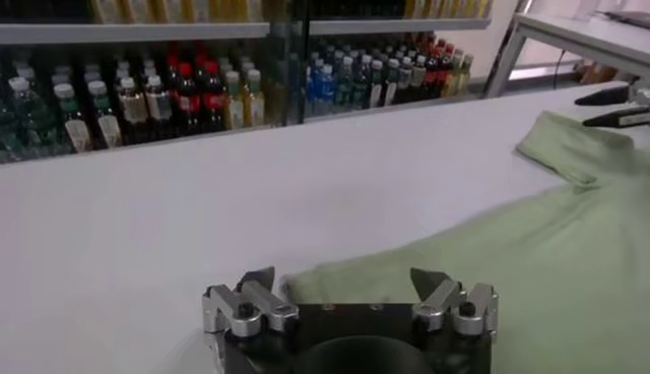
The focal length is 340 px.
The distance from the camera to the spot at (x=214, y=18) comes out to 91.7cm.
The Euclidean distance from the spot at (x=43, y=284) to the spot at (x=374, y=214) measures 24.3cm.
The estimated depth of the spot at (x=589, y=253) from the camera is 28.7cm.
